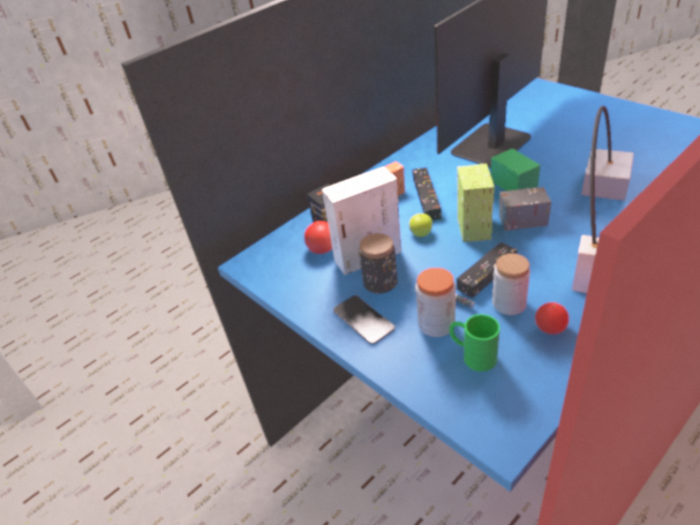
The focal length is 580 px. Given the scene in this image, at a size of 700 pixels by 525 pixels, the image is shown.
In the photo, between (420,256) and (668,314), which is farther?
(420,256)

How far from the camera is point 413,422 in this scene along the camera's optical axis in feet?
7.085

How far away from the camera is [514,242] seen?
4.686ft

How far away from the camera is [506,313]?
1.245 metres

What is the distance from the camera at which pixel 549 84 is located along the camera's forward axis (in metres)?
2.035

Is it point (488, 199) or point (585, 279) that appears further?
point (488, 199)

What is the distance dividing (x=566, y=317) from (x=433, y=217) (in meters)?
0.479

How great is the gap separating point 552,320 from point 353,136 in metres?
0.879

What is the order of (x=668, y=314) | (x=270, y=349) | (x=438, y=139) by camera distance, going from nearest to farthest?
(x=668, y=314) → (x=438, y=139) → (x=270, y=349)

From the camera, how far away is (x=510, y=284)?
118.8 centimetres

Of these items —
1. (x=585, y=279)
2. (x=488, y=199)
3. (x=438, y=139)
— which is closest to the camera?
(x=585, y=279)

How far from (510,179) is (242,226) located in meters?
0.740

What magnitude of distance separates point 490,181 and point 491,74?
416mm

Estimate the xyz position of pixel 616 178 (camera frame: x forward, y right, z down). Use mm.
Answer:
(1470, 674, -213)

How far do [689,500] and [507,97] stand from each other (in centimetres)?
138.7

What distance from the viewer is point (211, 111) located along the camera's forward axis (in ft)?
4.524

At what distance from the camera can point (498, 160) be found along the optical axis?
157.3 cm

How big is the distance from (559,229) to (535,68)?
2.068 ft

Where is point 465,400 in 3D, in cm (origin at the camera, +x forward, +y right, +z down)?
(110.3, 22.0, 26.4)

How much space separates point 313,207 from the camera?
60.42 inches

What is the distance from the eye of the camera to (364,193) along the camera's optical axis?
1.293 meters

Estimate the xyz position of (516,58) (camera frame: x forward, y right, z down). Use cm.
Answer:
(168.2, 48.1, -59.2)
